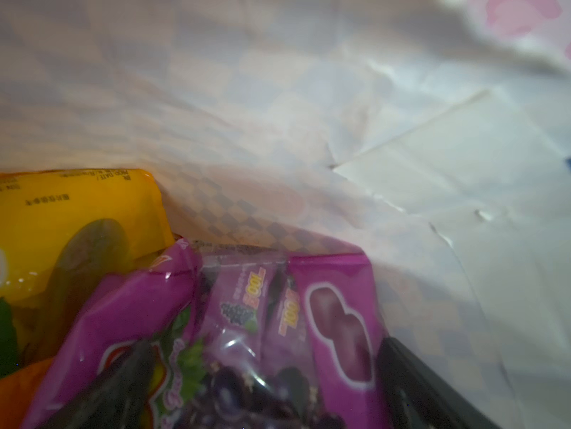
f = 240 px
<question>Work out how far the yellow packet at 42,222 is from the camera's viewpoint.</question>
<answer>95 mm.</answer>
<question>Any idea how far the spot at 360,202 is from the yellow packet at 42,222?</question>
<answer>135 mm.</answer>
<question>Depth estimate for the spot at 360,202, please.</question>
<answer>96 mm.</answer>
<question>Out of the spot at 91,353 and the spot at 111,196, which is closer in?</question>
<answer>The spot at 91,353.</answer>
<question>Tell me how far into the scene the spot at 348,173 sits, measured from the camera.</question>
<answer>87 mm.</answer>
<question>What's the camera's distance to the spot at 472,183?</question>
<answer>72 mm.</answer>
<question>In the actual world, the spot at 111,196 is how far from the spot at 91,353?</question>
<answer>62 mm.</answer>
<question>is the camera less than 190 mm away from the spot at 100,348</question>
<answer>Yes.</answer>
